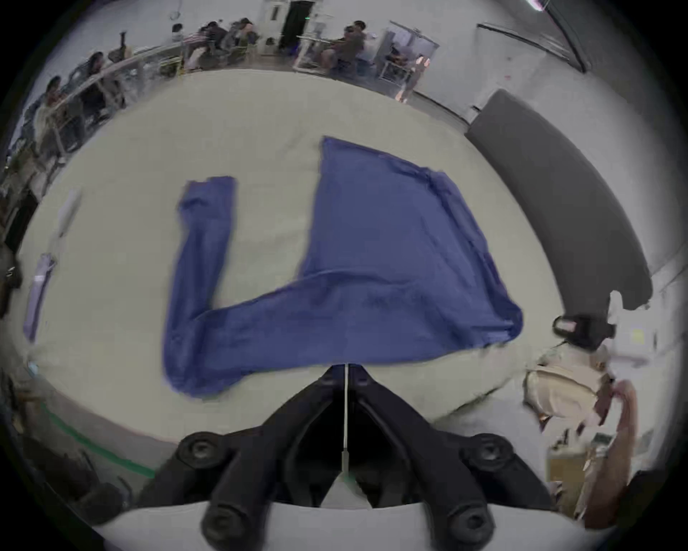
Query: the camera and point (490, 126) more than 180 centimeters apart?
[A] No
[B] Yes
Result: [A] No
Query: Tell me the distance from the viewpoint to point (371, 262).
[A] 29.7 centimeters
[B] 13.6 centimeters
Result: [A] 29.7 centimeters
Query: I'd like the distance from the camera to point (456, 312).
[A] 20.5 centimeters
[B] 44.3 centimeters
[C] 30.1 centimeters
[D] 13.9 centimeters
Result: [C] 30.1 centimeters
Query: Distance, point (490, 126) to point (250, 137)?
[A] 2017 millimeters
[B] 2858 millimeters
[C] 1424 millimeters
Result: [C] 1424 millimeters
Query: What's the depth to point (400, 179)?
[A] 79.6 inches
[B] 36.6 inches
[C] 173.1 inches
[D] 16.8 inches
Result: [D] 16.8 inches
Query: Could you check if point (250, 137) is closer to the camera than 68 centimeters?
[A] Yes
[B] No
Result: [A] Yes
